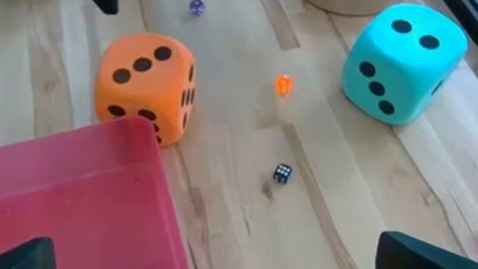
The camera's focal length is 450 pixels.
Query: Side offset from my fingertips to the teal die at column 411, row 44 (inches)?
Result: 7.5 right
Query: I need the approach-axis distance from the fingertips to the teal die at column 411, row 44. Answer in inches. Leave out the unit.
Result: 12.5
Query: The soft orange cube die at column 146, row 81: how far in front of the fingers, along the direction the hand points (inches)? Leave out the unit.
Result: 12.0
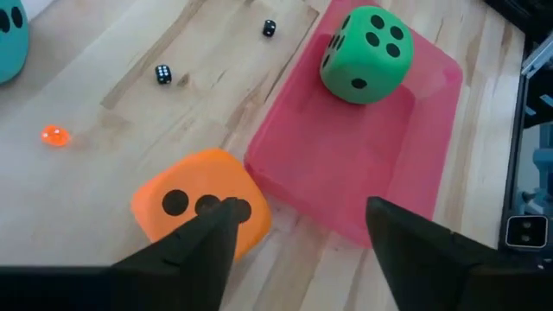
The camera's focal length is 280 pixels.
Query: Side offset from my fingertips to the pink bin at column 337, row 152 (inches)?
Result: 2.3 right
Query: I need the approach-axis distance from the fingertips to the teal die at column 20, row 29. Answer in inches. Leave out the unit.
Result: 6.5
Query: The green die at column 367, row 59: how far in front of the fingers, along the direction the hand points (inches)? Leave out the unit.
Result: 8.1
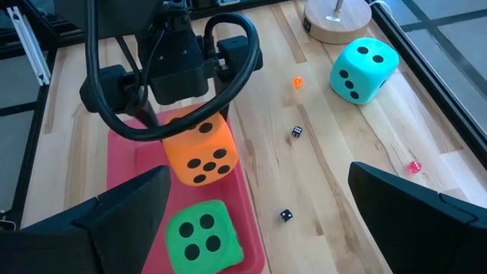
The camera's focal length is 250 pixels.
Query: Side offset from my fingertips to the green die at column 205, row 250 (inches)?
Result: 2.0 left
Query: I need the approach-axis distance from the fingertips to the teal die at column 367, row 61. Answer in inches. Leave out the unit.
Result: 12.4
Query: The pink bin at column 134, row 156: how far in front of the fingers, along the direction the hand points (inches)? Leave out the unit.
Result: 11.4
